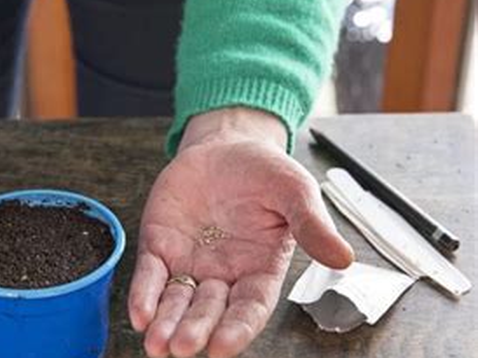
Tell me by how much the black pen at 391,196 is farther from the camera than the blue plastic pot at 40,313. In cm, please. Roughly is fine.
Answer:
I'd say 18 cm.
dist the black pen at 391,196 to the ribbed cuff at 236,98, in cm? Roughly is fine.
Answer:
Close to 15 cm.
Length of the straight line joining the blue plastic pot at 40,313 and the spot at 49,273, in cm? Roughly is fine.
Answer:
3 cm or so.
